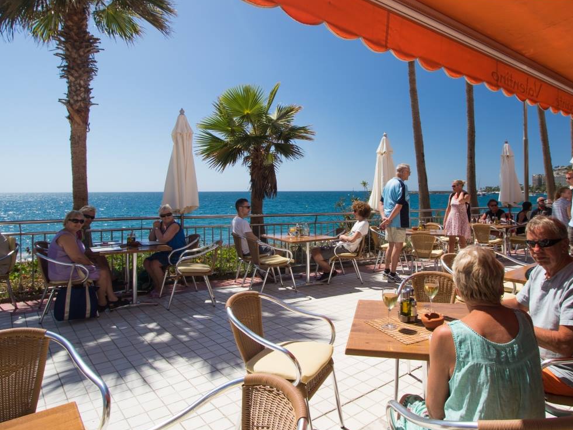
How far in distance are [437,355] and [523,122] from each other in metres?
22.0

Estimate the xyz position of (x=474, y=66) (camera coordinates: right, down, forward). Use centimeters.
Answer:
(149, -118, 283)

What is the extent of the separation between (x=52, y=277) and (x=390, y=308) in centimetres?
417

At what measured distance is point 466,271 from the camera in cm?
143

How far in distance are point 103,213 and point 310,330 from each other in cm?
6812

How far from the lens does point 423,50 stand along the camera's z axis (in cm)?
248

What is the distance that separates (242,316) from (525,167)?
20.9 meters

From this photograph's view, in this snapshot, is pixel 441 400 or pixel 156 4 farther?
pixel 156 4

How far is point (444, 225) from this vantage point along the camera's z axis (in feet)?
23.9

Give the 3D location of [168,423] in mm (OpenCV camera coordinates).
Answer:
(-396, 701, 1355)

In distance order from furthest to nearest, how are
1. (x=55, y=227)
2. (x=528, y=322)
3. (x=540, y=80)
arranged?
1. (x=55, y=227)
2. (x=540, y=80)
3. (x=528, y=322)

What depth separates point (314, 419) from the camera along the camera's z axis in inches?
100

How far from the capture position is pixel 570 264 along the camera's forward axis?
6.19ft

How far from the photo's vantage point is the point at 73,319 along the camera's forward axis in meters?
4.78

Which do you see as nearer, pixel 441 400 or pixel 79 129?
pixel 441 400

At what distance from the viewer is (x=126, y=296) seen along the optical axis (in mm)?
5780

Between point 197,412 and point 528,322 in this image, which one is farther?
point 197,412

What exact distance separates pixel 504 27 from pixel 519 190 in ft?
36.1

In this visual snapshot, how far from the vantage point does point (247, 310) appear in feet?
8.15

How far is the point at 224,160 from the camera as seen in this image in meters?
9.28

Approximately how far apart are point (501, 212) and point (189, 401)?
31.6 feet

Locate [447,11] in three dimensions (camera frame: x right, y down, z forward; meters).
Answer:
(1.12, -1.40, 2.46)

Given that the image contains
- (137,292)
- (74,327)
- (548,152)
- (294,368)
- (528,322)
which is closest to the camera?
(528,322)
